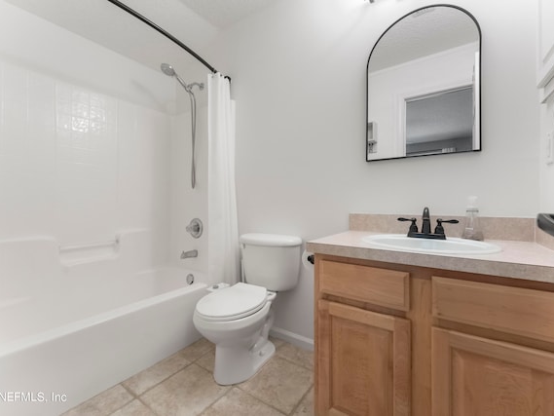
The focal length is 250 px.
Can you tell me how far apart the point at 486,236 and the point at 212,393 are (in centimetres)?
151

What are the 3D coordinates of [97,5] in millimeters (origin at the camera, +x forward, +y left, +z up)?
(1617, 1196, 1346)

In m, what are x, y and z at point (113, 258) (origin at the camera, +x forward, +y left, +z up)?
(2.01, 1.35, -0.42)

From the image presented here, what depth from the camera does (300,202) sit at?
1.65 meters

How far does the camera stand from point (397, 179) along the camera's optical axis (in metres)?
1.36

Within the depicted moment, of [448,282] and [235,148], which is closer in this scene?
[448,282]

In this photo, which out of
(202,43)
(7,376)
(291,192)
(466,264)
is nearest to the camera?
(466,264)

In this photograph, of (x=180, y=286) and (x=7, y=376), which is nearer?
(x=7, y=376)

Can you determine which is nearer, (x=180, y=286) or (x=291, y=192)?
(x=291, y=192)

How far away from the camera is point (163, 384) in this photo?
1.29 metres

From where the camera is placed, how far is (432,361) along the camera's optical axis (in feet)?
2.62

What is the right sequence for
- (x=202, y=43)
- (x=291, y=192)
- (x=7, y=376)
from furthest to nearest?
(x=202, y=43), (x=291, y=192), (x=7, y=376)

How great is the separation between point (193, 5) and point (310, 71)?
98 cm

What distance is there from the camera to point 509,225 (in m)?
1.11

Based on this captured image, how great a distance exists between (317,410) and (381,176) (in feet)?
3.77

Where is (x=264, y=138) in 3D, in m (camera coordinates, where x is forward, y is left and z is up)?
(1.80, 0.10, 0.50)

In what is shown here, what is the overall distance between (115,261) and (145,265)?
255mm

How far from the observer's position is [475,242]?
1.04 metres

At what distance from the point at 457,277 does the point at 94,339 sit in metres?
1.57

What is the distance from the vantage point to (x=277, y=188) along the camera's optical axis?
1.75 metres

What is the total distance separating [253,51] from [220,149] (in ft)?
2.61

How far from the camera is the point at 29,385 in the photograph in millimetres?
1015

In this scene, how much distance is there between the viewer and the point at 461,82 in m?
1.20
